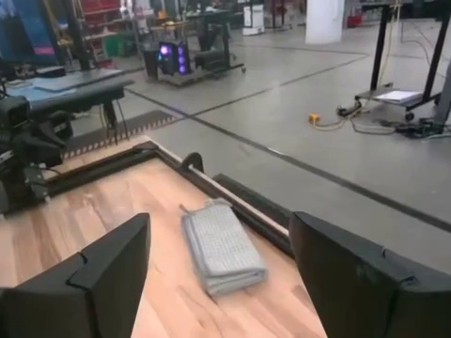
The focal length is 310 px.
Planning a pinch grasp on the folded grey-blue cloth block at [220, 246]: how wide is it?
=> 10.1 centimeters.
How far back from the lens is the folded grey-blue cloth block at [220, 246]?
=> 51.8 centimeters.
